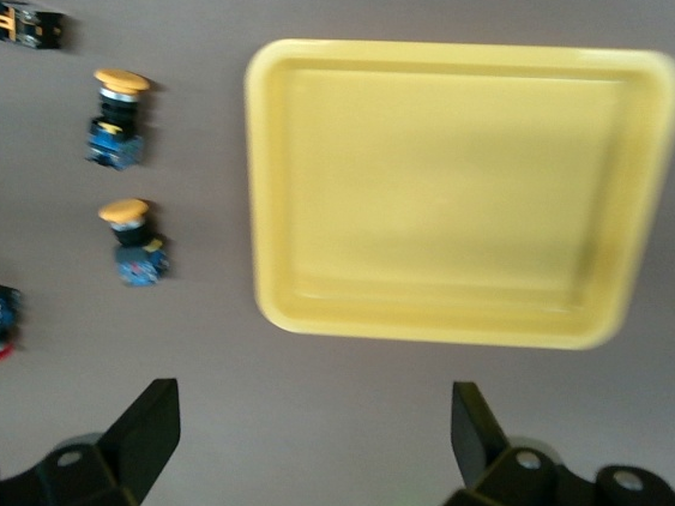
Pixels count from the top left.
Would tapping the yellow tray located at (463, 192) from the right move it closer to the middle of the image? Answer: yes
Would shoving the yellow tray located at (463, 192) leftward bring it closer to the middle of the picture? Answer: yes
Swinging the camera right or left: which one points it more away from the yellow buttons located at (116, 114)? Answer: right
